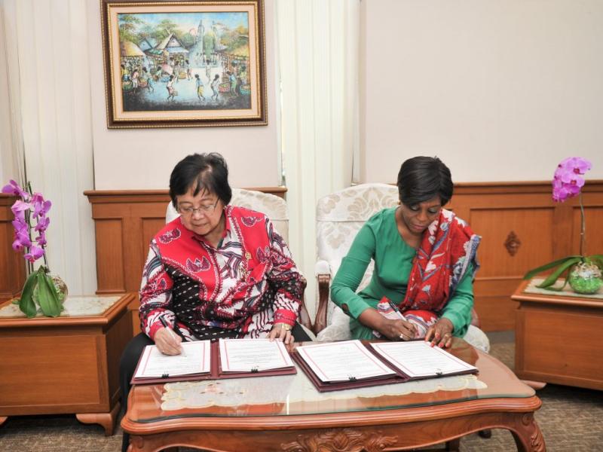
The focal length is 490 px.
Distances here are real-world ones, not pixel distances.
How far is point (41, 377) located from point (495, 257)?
2.93m

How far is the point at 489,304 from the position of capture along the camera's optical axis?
11.6 feet

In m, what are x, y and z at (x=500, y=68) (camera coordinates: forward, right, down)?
(3.42, 1.40, -1.10)

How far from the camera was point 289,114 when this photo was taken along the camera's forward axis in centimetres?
342

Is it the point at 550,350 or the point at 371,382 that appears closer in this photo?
the point at 371,382

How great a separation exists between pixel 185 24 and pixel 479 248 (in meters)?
2.53

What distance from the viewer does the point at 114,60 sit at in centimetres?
315

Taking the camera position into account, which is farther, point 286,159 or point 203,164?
point 286,159

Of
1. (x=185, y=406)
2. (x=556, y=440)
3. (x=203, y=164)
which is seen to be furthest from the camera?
(x=556, y=440)

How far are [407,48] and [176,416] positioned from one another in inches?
117

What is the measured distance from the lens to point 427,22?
334 centimetres

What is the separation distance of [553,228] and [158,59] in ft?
9.78

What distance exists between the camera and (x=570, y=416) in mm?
2312

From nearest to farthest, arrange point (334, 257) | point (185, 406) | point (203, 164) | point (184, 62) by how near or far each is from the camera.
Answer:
point (185, 406), point (203, 164), point (334, 257), point (184, 62)

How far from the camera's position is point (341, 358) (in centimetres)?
137

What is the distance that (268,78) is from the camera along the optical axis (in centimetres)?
330

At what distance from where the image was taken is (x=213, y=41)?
319cm

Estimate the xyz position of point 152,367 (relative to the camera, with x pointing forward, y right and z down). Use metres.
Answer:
(1.32, -0.41, 0.38)

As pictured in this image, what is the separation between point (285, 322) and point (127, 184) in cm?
196

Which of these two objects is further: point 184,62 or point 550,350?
point 184,62

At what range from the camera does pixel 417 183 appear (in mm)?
1710

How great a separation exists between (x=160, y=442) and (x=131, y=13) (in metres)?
2.87

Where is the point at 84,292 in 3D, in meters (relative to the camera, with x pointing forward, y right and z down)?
(3.52, -1.57, 0.48)
